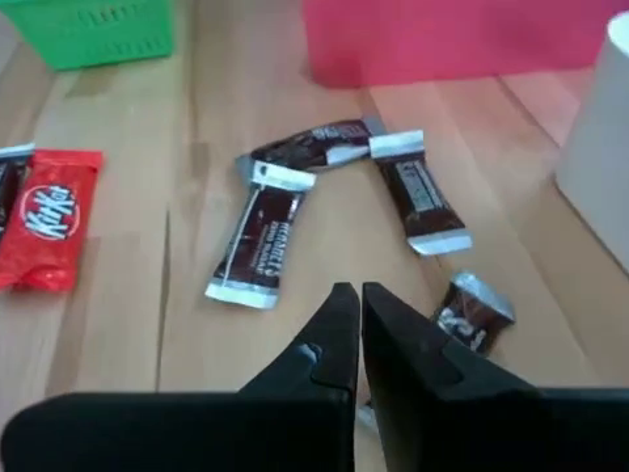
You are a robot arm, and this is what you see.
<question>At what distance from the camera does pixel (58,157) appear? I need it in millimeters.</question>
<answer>239 mm.</answer>
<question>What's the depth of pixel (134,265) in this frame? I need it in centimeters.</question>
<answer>20.7 cm.</answer>
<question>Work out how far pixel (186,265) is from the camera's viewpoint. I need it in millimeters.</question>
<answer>206 mm.</answer>
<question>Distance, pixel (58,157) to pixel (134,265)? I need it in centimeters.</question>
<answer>8.6 cm.</answer>
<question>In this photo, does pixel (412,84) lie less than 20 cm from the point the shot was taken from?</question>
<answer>No.</answer>
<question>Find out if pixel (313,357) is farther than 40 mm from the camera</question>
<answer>Yes.</answer>
